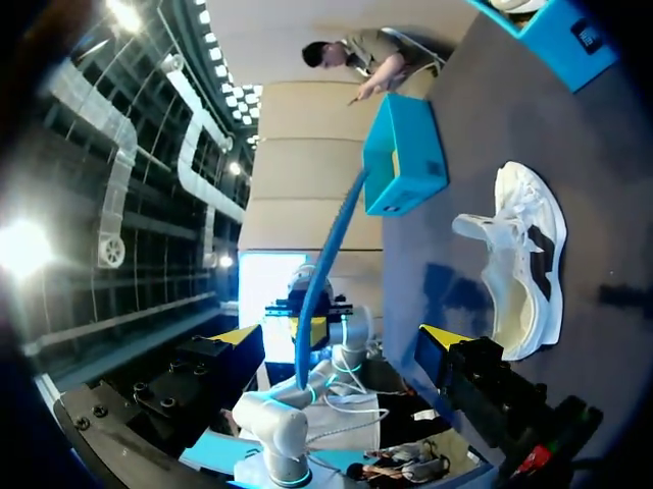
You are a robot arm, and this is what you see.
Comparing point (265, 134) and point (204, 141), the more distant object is point (204, 141).
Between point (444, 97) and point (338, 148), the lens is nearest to point (444, 97).
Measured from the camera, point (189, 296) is 16.5 ft away.
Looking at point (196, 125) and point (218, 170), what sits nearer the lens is point (196, 125).
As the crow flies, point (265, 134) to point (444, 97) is 8.1 ft.
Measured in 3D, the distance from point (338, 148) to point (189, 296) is 18.8 ft.
